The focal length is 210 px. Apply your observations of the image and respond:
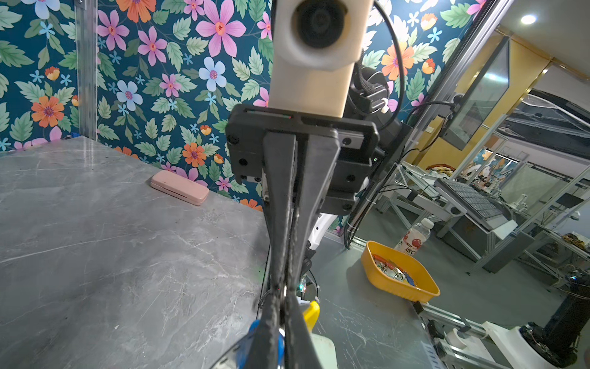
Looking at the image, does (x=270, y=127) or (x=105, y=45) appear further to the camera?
(x=105, y=45)

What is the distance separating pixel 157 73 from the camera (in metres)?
0.656

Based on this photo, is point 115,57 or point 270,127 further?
point 115,57

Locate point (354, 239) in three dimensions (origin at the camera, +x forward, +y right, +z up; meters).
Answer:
(0.834, 0.288, -0.198)

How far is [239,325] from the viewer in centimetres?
42.0

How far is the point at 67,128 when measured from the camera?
0.670 m

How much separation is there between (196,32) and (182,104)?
20.3cm

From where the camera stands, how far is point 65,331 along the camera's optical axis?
1.024 feet

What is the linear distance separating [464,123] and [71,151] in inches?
44.37

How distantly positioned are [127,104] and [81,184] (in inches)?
12.08

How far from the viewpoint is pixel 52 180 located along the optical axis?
510 millimetres

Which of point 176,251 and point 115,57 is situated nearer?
point 176,251

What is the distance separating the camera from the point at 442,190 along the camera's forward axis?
0.510 meters

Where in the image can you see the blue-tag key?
(244, 356)

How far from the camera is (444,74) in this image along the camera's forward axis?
22.86 inches

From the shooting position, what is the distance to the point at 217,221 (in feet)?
2.067

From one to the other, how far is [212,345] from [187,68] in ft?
2.270

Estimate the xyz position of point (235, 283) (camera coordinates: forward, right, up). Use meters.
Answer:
(0.489, -0.112, -0.215)
